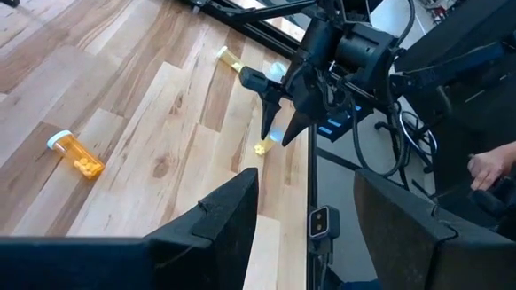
Prompt: Is the orange medicine bottle near (64, 143) leftward or rightward of the gripper?
Options: right | left
Response: left

Prompt: The yellow bottle near (261, 149) closer than 200 mm to the fingertips?
Options: Yes | No
Response: No

Prompt: gripper pushed 100 mm where it points... still short of the orange medicine bottle near (64, 143)?
Options: Yes | No
Response: Yes

